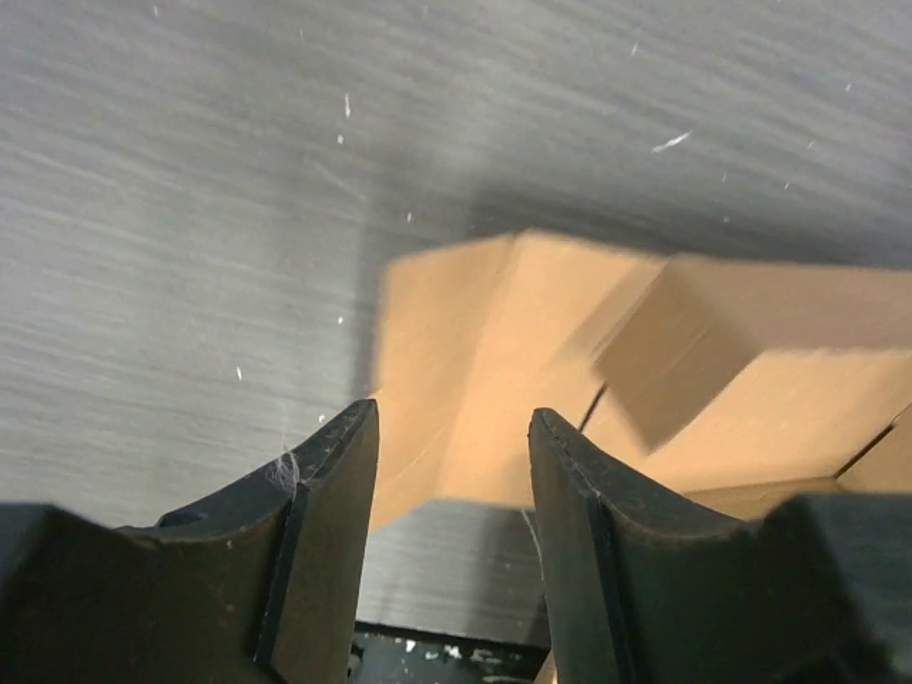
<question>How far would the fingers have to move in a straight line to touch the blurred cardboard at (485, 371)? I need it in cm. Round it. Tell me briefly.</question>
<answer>It measures 19 centimeters.</answer>
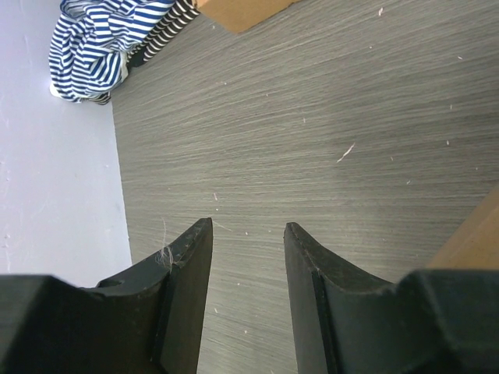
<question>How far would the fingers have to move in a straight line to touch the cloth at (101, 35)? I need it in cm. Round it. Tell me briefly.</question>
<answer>It measures 37 centimeters.</answer>
